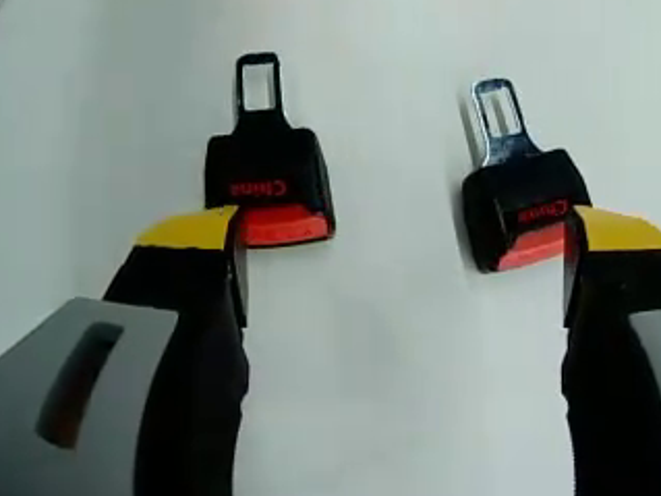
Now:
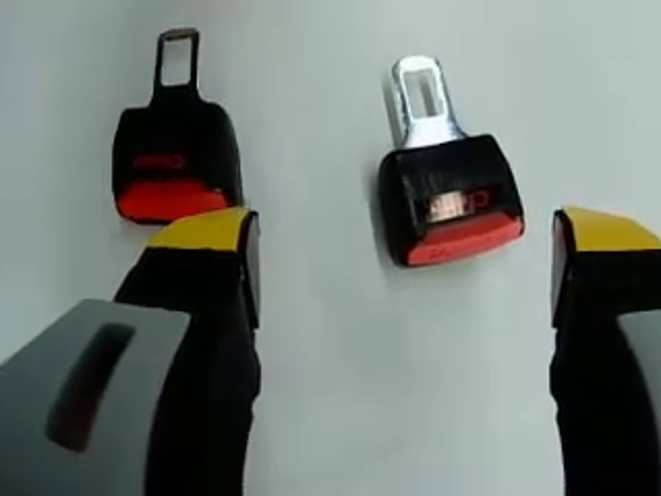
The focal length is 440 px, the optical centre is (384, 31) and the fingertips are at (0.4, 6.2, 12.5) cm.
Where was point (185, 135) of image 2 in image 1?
[282, 162]
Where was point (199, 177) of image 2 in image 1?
[300, 202]
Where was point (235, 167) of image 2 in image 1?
[327, 189]
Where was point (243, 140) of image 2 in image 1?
[330, 162]
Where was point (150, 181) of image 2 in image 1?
[250, 208]
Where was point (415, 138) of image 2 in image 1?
[496, 154]
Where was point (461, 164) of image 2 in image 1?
[540, 178]
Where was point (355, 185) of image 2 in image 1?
[441, 201]
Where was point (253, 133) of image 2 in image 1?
[338, 156]
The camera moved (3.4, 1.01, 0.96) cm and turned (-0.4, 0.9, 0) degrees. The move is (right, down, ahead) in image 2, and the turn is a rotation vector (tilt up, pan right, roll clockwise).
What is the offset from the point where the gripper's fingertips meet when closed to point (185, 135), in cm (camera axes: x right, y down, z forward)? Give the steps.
Same point in image 1: (282, 162)
Lens distortion: too large to triangulate
Depth by eye ≈ 15.4 cm
Right of the camera ≈ -7.7 cm
Down from the camera ≈ 4.0 cm
From the fingertips = (right, down, depth) − fingertips = (-7.7, 4.0, 15.4) − (0.4, 6.2, 12.5) = (-8.1, -2.2, 2.9) cm
If I closed now, would that point be between the fingertips? no
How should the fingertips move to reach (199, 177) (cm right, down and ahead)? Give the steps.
Same point in image 1: (300, 202)
Lens distortion: too large to triangulate
Depth by eye ≈ 14.6 cm
Right of the camera ≈ -6.8 cm
Down from the camera ≈ 5.4 cm
From the fingertips = (right, down, depth) − fingertips = (-6.8, 5.4, 14.6) − (0.4, 6.2, 12.5) = (-7.2, -0.8, 2.1) cm
If I closed now, would that point be between the fingertips? no
